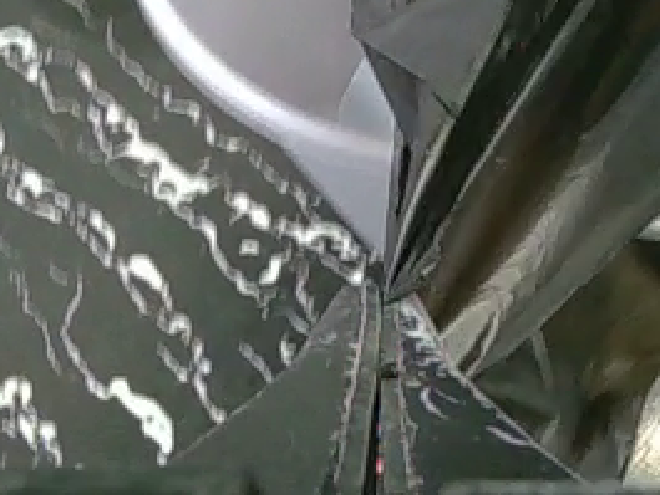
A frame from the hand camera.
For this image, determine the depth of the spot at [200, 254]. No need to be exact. 23 in
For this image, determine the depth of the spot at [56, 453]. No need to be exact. 22 in
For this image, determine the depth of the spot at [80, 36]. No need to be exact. 26 in
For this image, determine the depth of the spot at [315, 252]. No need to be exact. 23 in
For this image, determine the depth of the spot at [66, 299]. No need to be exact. 24 in
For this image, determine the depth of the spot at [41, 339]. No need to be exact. 23 in
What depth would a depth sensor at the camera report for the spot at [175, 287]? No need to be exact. 23 in
